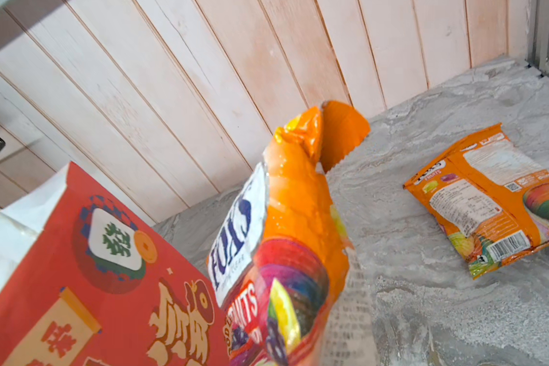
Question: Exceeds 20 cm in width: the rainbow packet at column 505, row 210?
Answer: No

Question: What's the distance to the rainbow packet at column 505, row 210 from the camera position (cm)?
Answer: About 32.1 cm

